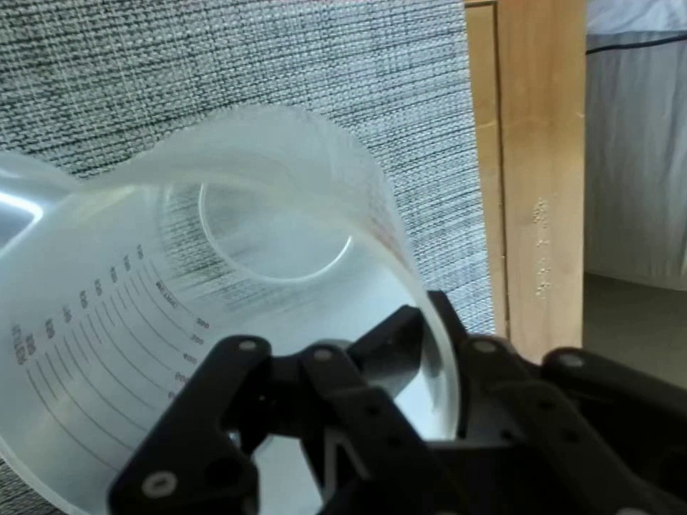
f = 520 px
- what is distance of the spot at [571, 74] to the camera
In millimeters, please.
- 344 mm
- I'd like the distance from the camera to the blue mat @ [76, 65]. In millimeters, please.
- 198 mm
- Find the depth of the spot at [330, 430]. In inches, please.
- 4.1 in
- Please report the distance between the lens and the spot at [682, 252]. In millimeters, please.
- 597 mm
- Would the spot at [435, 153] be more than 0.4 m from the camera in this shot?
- No
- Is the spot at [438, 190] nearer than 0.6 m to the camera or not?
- Yes
